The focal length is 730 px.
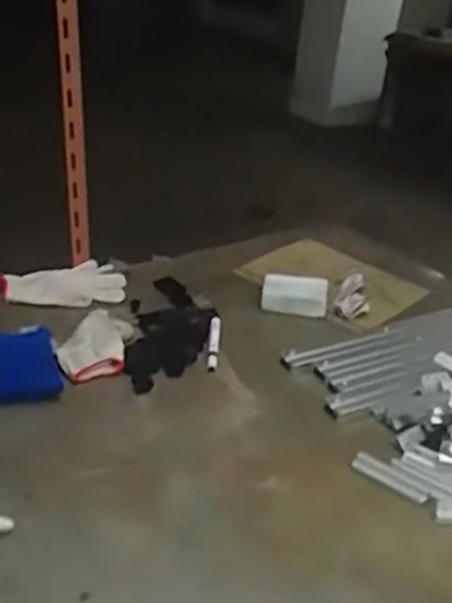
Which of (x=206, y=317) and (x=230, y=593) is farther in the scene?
(x=206, y=317)

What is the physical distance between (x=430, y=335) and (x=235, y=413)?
38.1 centimetres

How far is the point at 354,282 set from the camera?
1298 millimetres

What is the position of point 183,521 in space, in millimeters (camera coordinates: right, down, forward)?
(-48, 251, 808)

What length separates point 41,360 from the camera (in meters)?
1.073

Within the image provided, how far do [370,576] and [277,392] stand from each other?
1.145ft

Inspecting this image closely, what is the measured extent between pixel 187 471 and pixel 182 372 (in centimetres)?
22.8

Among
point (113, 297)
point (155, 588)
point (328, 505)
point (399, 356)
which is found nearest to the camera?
point (155, 588)

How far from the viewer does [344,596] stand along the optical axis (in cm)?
74.0

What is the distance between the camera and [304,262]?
1.470m

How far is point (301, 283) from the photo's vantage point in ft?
4.196

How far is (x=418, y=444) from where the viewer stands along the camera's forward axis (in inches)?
37.94

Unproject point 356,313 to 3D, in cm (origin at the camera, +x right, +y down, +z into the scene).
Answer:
(22.3, 2.2, 126.2)

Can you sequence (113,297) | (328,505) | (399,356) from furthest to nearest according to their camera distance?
(113,297), (399,356), (328,505)

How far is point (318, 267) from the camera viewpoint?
147.3 cm

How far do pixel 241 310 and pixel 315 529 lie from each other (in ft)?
1.621

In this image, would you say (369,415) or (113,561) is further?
(369,415)

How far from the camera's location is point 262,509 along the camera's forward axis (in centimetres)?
83.9

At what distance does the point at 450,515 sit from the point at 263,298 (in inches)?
20.42

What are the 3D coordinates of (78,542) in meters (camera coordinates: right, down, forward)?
(-0.162, 0.263, 0.769)

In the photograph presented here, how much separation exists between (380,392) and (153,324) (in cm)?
38.0

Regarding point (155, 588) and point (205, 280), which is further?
point (205, 280)

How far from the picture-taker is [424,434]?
96.6cm
